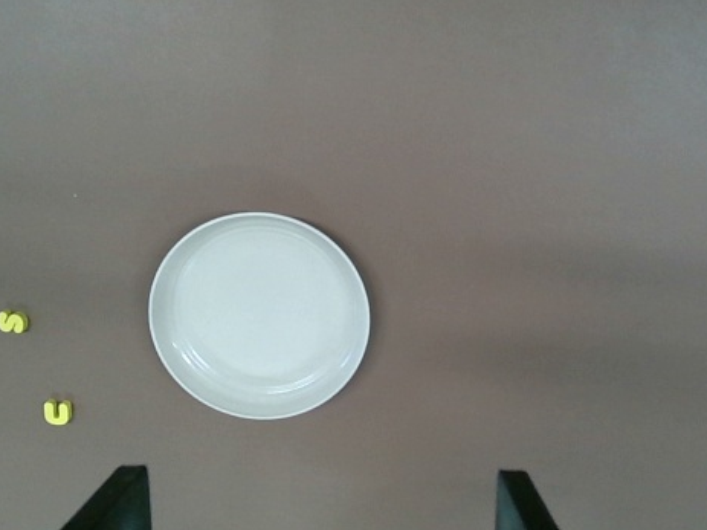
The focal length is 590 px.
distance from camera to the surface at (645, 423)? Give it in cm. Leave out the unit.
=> 57.9
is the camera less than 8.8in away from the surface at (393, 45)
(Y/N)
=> N
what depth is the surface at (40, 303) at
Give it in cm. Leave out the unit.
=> 56.2
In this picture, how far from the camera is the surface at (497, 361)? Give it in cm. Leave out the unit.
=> 56.5
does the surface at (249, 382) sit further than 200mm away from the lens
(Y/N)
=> Y
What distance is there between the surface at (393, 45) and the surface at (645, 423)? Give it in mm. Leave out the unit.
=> 437
